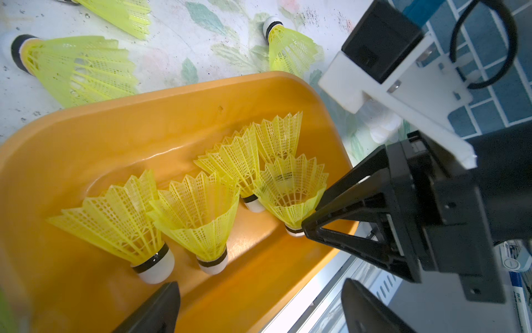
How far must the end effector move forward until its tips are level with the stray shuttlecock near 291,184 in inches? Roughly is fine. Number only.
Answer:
4
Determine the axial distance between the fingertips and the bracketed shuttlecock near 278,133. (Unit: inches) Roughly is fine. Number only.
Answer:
4
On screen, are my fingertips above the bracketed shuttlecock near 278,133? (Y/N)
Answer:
N
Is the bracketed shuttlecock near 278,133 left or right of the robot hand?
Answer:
right
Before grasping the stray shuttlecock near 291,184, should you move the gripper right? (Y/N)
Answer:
Y
